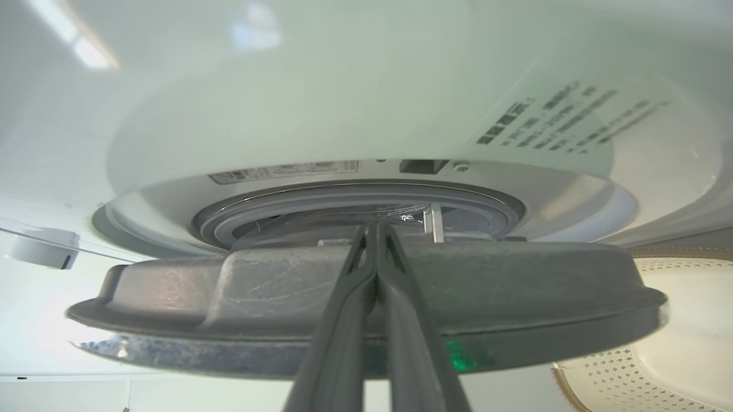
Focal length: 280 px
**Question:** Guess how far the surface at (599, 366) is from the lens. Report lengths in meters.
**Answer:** 0.416

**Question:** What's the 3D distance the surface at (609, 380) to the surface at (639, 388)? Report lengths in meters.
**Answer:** 0.037

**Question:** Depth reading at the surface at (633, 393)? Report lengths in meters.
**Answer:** 0.373

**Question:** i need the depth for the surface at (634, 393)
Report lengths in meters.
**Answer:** 0.372

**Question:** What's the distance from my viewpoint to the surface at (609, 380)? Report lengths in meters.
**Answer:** 0.402

